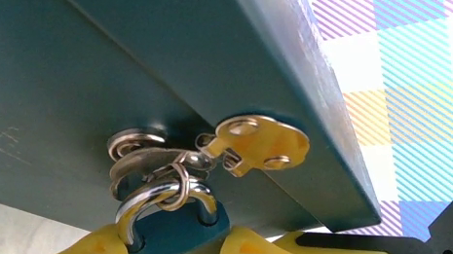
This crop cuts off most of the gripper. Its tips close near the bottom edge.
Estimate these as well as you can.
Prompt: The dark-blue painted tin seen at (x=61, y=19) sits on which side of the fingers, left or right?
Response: left

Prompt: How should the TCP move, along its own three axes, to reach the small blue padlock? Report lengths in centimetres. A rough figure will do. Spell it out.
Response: zero centimetres to the left; one centimetre up; one centimetre back

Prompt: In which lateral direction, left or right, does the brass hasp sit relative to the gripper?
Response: right

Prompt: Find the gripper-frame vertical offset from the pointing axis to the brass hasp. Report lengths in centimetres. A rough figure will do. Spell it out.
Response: four centimetres up

